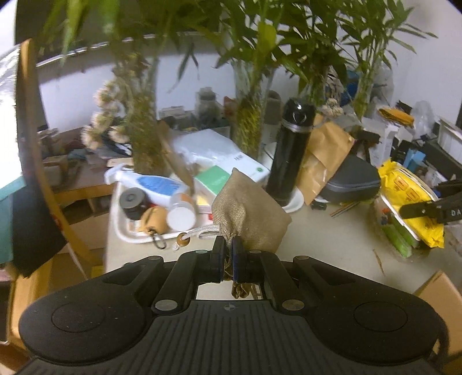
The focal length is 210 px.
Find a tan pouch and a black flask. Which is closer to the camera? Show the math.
Tan pouch: at (250, 210), depth ≈ 15.0 cm
Black flask: at (290, 152), depth ≈ 40.4 cm
Comparison: 15.0 < 40.4
Closer to the camera: tan pouch
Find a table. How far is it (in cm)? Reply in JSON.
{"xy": [332, 239], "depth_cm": 41.9}
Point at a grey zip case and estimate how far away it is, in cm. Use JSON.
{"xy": [352, 181], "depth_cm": 45.4}
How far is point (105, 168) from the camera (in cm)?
67.3
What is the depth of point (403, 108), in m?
0.918
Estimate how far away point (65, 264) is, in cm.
73.4
